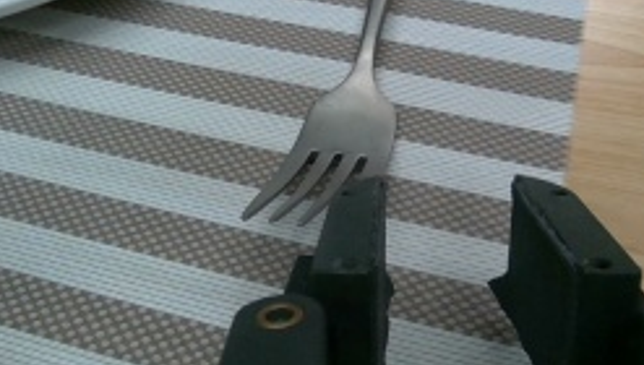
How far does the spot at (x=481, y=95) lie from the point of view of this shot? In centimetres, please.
It's roughly 14.5 centimetres from the lens.
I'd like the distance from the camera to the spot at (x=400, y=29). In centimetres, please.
16.2 centimetres.
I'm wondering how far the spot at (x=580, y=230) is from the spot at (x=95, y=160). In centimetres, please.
About 11.7 centimetres apart.
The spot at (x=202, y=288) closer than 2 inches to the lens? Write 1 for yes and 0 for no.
0
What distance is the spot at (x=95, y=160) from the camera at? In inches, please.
Somewhere near 5.8 inches.
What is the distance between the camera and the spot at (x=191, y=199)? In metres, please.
Roughly 0.138 metres from the viewpoint.
